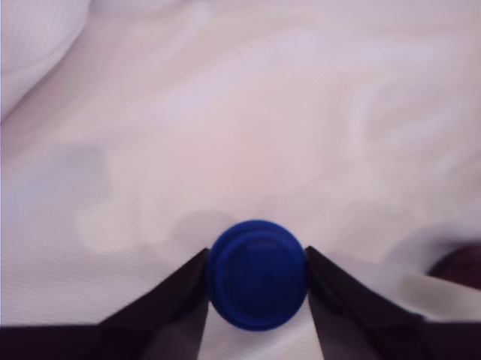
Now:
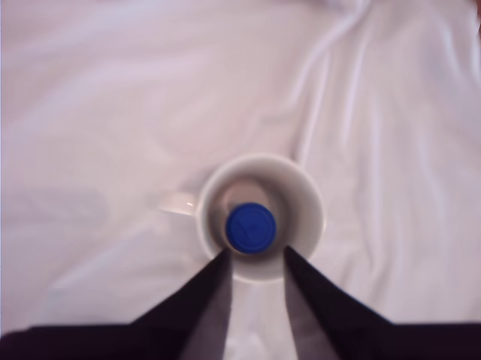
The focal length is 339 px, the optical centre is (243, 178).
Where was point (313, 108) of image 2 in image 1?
out of view
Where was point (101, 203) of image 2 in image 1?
hidden
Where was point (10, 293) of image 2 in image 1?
out of view
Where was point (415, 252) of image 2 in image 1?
out of view
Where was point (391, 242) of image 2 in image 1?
out of view
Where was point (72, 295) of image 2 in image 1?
out of view
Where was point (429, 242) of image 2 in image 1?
out of view
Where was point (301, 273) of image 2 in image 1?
on the gripper
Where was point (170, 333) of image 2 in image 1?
on the gripper
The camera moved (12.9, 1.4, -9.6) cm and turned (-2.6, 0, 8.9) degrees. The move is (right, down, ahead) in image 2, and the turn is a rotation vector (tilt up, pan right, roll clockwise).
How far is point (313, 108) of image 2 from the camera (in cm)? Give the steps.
Same point in image 1: out of view, so can't triangulate
Estimated depth ≈ 31.2 cm
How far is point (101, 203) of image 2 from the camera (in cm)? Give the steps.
Same point in image 1: hidden, so can't triangulate
Estimated depth ≈ 27.8 cm
